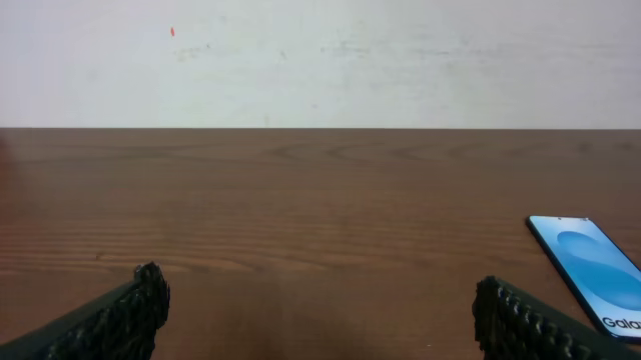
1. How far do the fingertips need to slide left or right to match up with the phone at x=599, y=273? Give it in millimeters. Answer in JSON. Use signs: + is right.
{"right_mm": 265}
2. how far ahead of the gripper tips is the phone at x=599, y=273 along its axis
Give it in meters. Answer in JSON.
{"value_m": 0.167}
